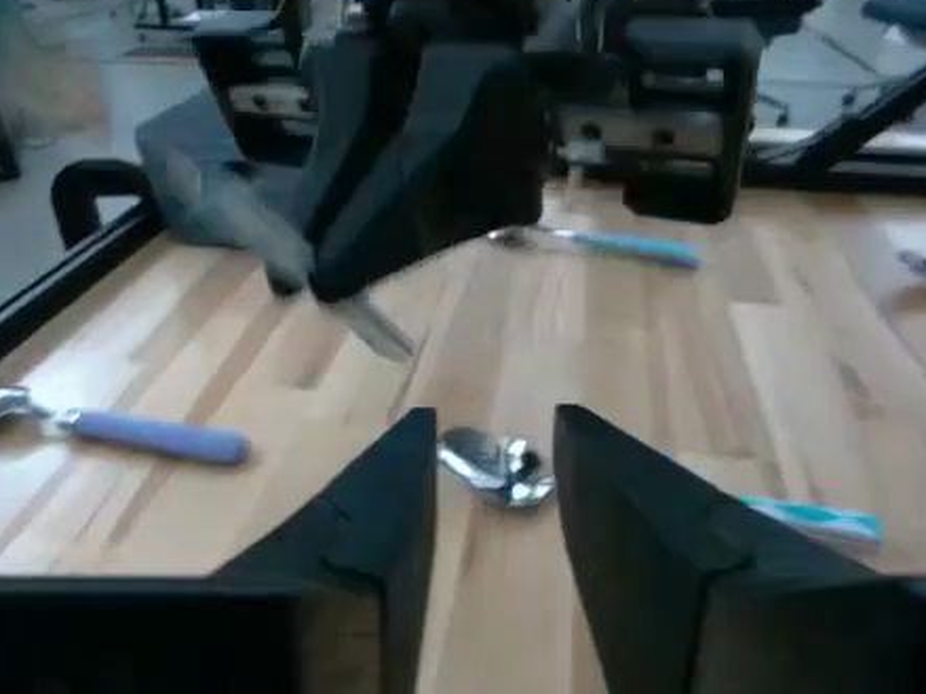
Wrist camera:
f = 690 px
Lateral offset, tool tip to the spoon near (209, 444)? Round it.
12 cm to the left
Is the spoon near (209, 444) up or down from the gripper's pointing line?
down
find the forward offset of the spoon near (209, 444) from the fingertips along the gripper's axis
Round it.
~18 cm
